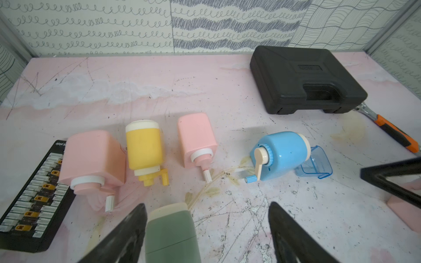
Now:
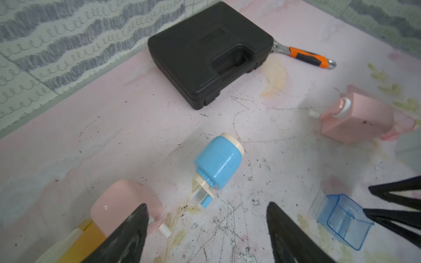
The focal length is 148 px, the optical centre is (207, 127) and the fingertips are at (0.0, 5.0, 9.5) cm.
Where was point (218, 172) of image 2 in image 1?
[283, 155]
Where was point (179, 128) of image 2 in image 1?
[248, 118]
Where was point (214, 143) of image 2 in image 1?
[288, 133]
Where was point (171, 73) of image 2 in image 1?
[265, 74]
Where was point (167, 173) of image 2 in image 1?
[224, 141]
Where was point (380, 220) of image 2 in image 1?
out of view
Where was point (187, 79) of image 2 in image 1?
[278, 83]
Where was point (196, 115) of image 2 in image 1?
[265, 116]
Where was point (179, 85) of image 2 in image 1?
[267, 86]
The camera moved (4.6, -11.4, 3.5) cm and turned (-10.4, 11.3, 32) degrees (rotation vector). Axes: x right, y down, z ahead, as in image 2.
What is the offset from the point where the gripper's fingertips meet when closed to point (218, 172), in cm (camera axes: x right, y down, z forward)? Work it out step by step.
Same point in image 1: (283, 155)
Lens distortion: small
With the camera's turn undone = (283, 155) rotated by (10.4, -11.3, -32) degrees = (247, 94)
Disparity in y = 94 - 172 = -78 px
Pixels from centre = 94 - 127 = -33 px
Depth = (focal length * move down - pixels from centre * move ahead) / disparity = (148 * (-11.4) - (-33) * 3.5) / (-78) = (-1687.2 - (-115.5)) / (-78) = -1571.7 / (-78) = 20.2 cm
Right of the camera ≈ 1.5 cm
Down from the camera ≈ 5.8 cm
From the fingertips = (right, down, depth) - fingertips = (1.5, 5.8, 20.2) - (0.0, 5.0, 9.5) = (1.5, 0.8, 10.7) cm
Would the fingertips close on that exact spot? no
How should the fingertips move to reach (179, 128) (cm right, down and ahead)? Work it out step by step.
Same point in image 1: (248, 118)
Lens distortion: small
With the camera's turn undone = (248, 118) rotated by (10.4, -11.3, -32) degrees = (202, 80)
Disparity in y = 80 - 128 = -48 px
Pixels from centre = 80 - 127 = -47 px
Depth = (focal length * move down - pixels from centre * move ahead) / disparity = (148 * (-11.4) - (-47) * 3.5) / (-48) = (-1687.2 - (-164.5)) / (-48) = -1522.7 / (-48) = 31.7 cm
Right of the camera = (x - centre x) * depth / focal length = (179 - 207) * 31.7 / 148 = -6.0 cm
Down from the camera = (y - centre y) * depth / focal length = (128 - 127) * 31.7 / 148 = 0.2 cm
From the fingertips = (right, down, depth) - fingertips = (-6.0, 0.2, 31.7) - (0.0, 5.0, 9.5) = (-6.0, -4.8, 22.2) cm
Would the fingertips close on that exact spot? no
